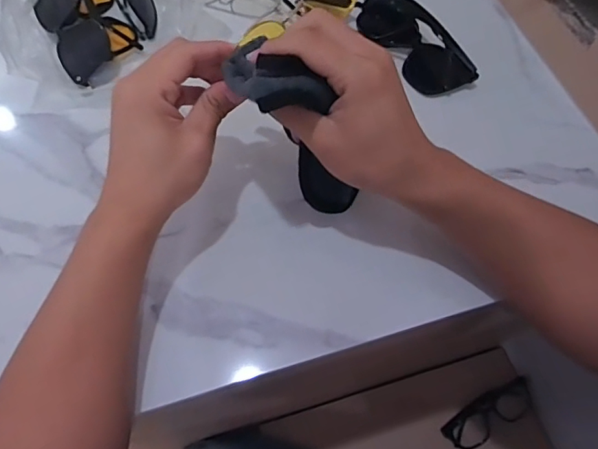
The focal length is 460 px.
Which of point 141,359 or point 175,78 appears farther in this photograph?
point 141,359

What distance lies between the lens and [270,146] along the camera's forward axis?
438mm

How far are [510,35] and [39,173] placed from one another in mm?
500

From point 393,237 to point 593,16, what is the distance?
302 mm

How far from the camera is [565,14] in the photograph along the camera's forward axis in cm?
44.9

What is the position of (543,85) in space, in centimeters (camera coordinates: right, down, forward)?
(24.7, -14.0, 47.0)

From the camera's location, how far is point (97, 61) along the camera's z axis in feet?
1.555

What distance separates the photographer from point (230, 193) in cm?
40.6

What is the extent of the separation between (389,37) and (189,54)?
26.3 cm

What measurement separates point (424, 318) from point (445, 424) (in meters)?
0.384

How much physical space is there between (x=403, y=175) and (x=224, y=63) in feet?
0.471

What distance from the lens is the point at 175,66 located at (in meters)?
0.297

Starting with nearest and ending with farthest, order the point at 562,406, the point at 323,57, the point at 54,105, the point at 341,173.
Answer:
the point at 323,57 → the point at 341,173 → the point at 54,105 → the point at 562,406

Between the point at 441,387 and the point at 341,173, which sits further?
the point at 441,387

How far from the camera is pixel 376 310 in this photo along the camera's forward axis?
41.6 centimetres

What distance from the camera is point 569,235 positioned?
323 millimetres

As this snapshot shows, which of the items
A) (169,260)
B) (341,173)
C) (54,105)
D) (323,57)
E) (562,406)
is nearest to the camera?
(323,57)

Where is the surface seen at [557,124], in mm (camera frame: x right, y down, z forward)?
(256, -100, 462)

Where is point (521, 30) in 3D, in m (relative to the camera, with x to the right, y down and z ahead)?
(0.240, -0.209, 0.500)

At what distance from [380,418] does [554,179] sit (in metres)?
0.475

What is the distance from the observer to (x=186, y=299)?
36.6cm

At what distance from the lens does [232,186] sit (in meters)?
0.409
